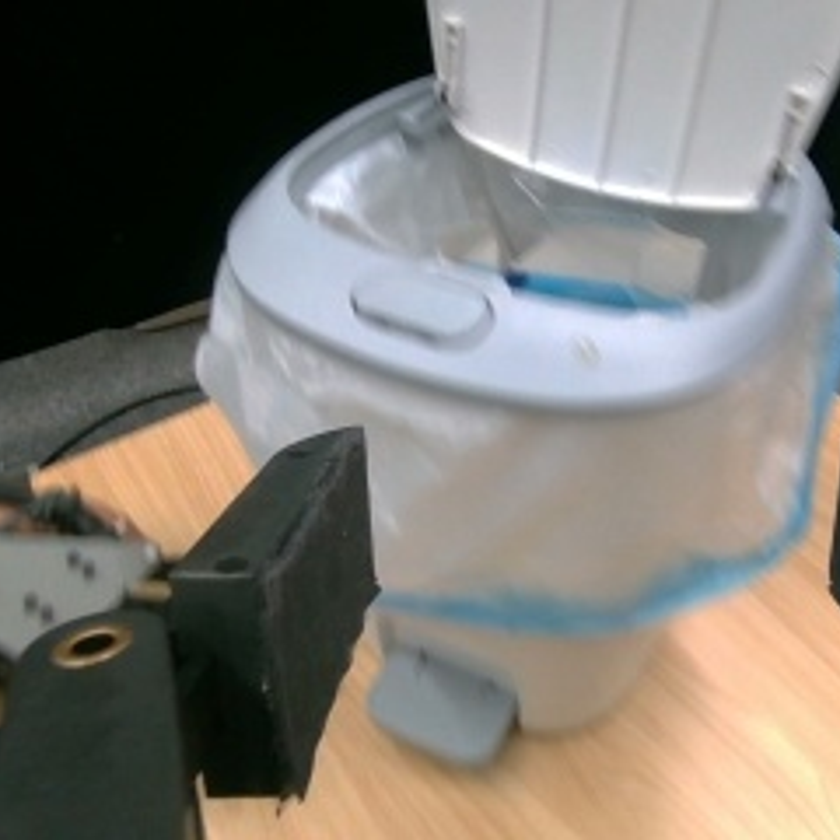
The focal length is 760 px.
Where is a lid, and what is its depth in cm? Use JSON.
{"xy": [656, 99], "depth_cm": 29.9}
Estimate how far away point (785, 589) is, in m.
0.45
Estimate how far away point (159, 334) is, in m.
1.62
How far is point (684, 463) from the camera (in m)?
0.22
